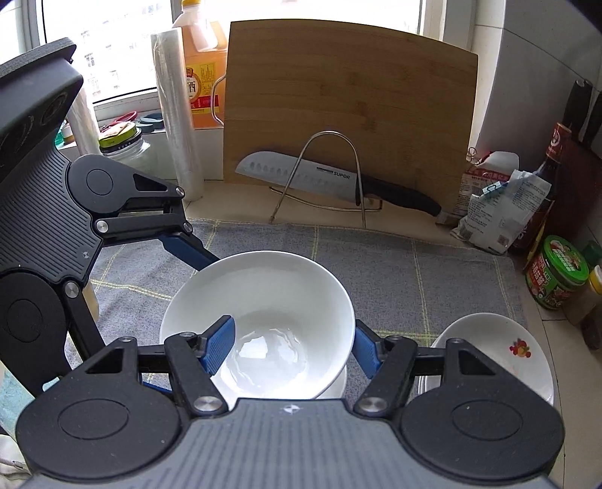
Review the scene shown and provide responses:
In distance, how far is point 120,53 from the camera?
45.4 cm

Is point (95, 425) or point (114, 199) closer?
point (95, 425)

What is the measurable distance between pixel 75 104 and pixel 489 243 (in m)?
0.749

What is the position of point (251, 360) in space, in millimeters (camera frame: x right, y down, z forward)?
(-25, 64, 164)

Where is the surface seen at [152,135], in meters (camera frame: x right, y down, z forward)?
(-0.264, -0.232, 0.452)

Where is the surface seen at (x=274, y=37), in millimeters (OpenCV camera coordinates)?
(-23, -299, 293)

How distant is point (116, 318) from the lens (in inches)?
11.97

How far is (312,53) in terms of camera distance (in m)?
0.300

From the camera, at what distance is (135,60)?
47.0 centimetres

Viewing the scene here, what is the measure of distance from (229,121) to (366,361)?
0.368 meters

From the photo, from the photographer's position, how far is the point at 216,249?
1.272ft

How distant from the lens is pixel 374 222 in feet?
1.398

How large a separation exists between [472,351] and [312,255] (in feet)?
1.010

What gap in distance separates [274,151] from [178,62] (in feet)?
0.657

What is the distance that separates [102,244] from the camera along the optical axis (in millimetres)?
117

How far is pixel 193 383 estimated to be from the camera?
6.3cm

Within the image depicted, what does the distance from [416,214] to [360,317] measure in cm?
23.8

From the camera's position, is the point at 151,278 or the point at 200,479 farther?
the point at 151,278

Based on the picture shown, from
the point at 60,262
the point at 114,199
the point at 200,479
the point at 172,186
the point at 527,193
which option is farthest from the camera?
the point at 527,193

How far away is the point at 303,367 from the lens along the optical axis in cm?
15.3

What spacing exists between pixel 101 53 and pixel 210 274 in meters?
0.744

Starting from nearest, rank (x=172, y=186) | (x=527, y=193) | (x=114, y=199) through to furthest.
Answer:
(x=114, y=199) → (x=172, y=186) → (x=527, y=193)
